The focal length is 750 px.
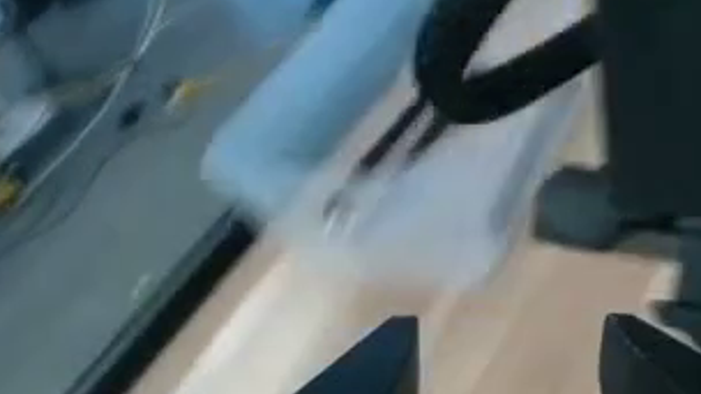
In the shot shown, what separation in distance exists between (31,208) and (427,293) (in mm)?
2830

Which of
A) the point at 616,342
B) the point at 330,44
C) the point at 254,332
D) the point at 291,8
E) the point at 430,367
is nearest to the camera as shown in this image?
the point at 616,342

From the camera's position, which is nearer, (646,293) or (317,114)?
(646,293)

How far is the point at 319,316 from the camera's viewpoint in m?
0.380

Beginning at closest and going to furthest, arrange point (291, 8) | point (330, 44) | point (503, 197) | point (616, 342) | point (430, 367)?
point (616, 342)
point (430, 367)
point (503, 197)
point (330, 44)
point (291, 8)

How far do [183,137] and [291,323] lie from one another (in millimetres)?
2459

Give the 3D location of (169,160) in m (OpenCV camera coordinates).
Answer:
(-0.610, -0.124, 2.671)

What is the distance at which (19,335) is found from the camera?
226.8 cm

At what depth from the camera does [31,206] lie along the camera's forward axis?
2.934 m

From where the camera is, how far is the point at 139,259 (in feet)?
7.448

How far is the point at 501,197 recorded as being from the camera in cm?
34.5

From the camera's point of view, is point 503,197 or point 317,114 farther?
point 317,114

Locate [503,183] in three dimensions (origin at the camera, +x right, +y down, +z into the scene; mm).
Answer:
(73, -6, 345)

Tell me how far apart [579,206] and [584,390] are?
0.133 m

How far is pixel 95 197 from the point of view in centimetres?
272.7

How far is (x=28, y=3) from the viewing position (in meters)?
3.773

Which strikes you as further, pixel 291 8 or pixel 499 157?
pixel 291 8

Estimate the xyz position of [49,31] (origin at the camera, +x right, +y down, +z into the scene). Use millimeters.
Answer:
(-1465, -815, 3926)

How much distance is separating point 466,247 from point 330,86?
0.166m

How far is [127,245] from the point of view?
235.9 cm

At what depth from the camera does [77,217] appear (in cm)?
268.4

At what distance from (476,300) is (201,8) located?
11.706 ft

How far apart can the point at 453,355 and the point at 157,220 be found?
2172 mm
